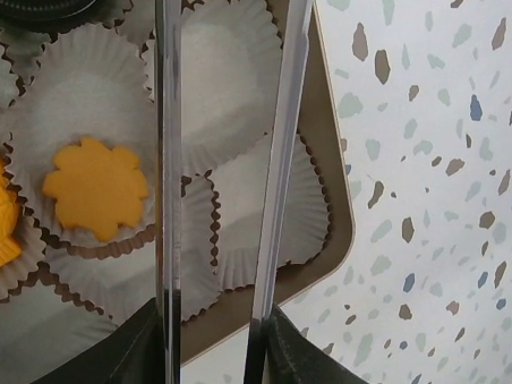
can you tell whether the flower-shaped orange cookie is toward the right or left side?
left
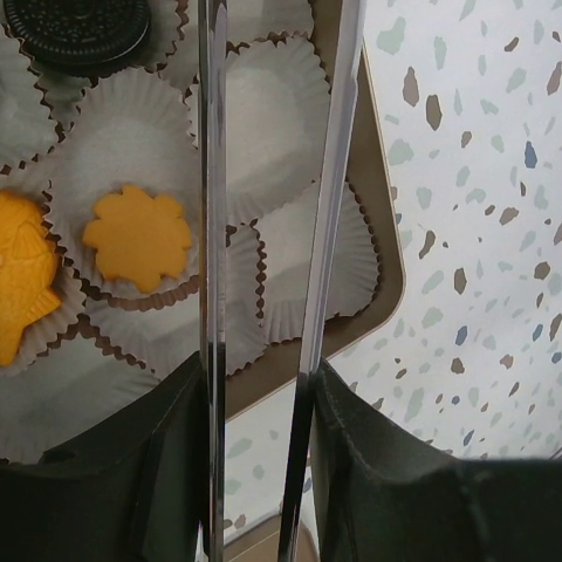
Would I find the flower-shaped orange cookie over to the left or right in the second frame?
left
